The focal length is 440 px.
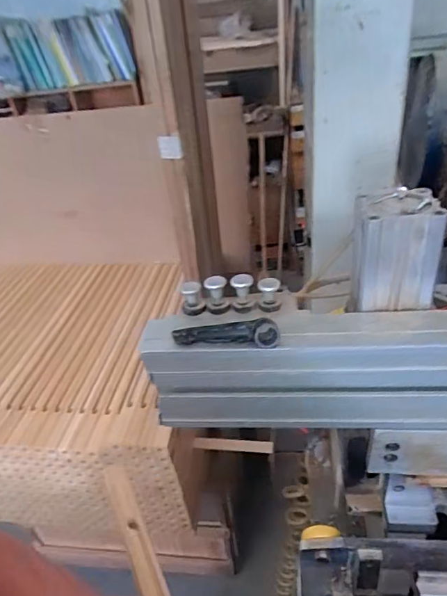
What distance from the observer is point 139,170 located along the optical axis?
1163 mm

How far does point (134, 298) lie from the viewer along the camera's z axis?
1.152 metres

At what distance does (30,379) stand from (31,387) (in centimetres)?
4.3

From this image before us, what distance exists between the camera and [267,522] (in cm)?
145.8

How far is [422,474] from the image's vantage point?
0.435m

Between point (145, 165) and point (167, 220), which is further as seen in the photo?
point (167, 220)

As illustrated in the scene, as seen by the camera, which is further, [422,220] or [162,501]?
[162,501]

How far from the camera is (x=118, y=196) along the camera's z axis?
4.182ft

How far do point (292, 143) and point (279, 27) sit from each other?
584mm

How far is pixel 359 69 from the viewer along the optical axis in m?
0.579

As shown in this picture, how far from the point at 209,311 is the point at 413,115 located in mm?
1995

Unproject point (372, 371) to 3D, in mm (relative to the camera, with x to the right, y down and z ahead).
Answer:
(128, 64, 368)

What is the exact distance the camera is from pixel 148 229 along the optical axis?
1335mm

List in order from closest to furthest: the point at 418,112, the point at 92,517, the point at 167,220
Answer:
the point at 92,517 → the point at 167,220 → the point at 418,112

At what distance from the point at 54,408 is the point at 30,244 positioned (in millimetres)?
863

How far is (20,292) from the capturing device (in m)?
1.304

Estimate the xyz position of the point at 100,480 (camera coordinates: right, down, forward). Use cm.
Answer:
(-22.5, 33.6, 77.6)

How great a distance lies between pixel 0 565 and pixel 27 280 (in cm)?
112.7

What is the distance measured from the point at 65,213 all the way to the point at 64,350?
52.2cm

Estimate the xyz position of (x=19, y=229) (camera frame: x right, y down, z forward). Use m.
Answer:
(-0.673, -0.221, 1.475)

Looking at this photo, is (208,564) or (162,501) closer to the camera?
(162,501)

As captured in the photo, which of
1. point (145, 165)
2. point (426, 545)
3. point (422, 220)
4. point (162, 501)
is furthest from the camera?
point (145, 165)

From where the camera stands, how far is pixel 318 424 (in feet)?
1.331
